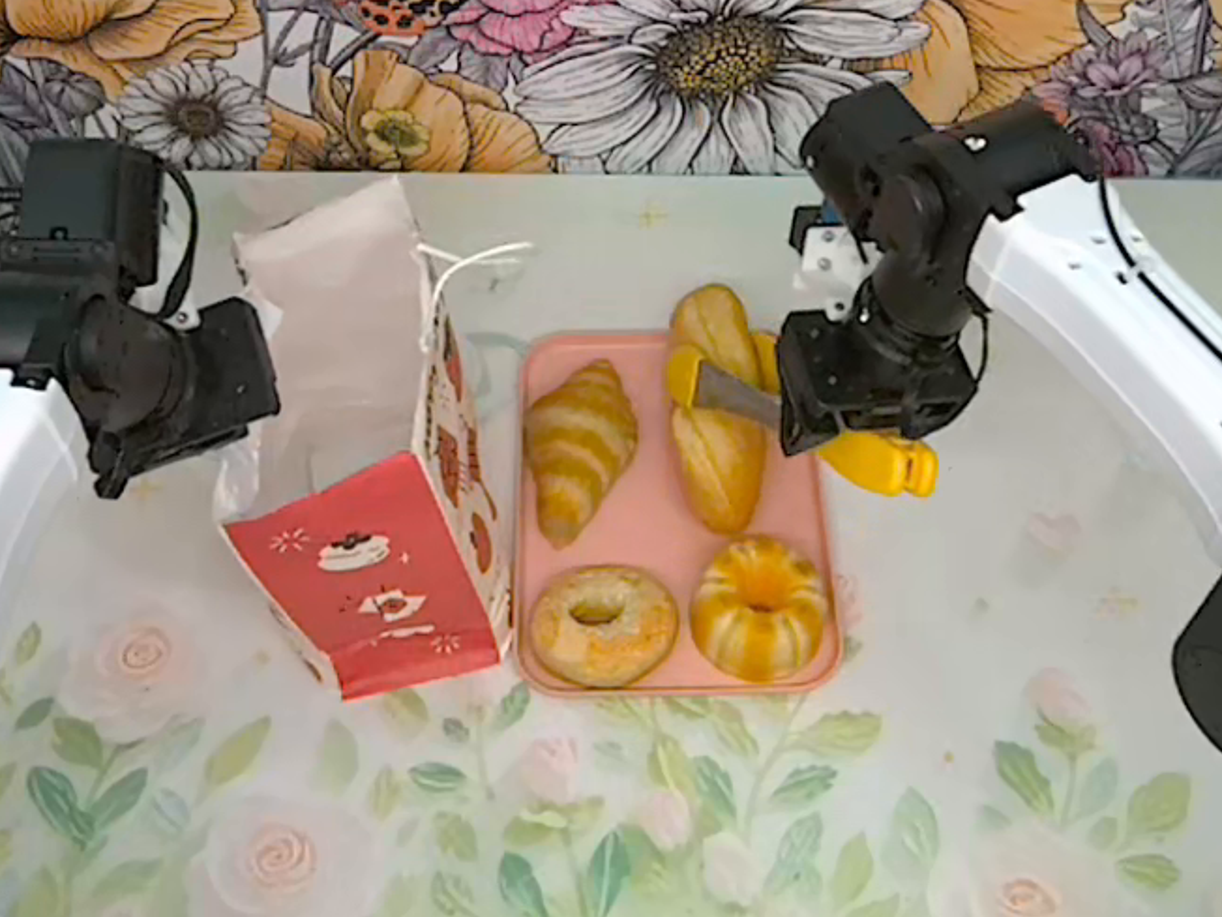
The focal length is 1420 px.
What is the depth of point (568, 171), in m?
1.270
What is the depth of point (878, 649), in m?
0.958
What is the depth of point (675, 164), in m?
1.266
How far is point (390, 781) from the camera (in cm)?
90.5
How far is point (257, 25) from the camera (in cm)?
115.0
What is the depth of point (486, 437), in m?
1.069
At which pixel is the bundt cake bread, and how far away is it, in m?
(760, 606), 0.942 m
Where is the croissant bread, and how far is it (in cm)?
(578, 434), 102.9 cm
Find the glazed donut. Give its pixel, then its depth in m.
(591, 627), 0.937 m
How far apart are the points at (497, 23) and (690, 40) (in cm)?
15.7
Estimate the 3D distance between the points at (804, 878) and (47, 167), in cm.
59.6
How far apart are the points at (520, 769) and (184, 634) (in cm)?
25.1
